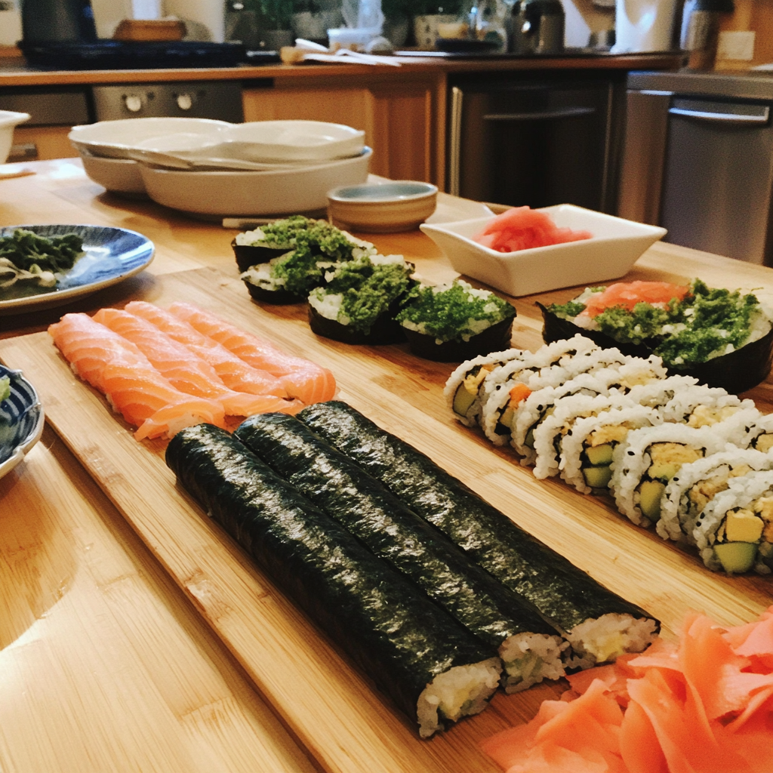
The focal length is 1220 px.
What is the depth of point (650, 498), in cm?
47.9
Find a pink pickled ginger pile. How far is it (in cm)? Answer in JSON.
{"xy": [525, 231], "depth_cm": 68.5}
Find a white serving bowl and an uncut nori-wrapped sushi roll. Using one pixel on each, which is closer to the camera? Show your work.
White serving bowl: at (547, 260), depth ≈ 67.1 cm
Uncut nori-wrapped sushi roll: at (490, 540), depth ≈ 45.5 cm
Compare the depths: 45.5 < 67.1
Closer: uncut nori-wrapped sushi roll
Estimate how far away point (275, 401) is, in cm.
55.3
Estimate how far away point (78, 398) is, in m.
0.578
